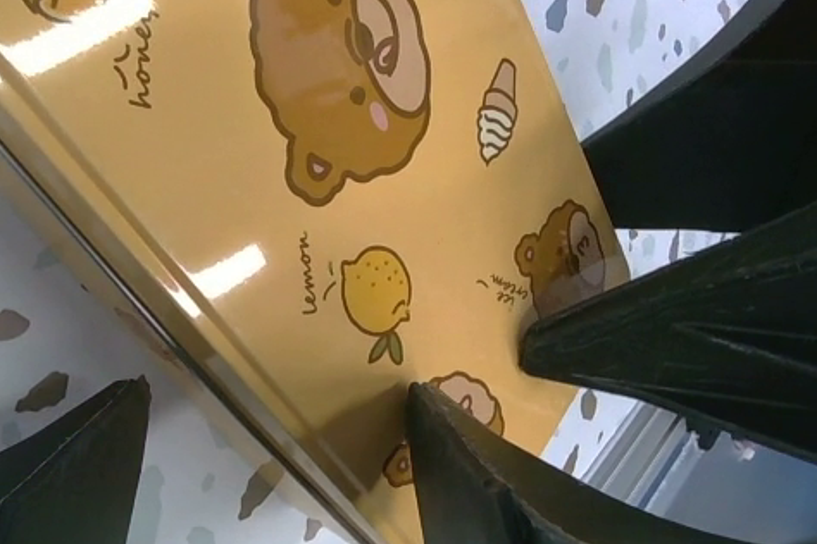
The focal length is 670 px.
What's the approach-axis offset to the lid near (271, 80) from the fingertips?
0.029 meters.

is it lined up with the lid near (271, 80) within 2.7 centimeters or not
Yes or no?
No.

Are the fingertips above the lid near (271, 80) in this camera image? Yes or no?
No.

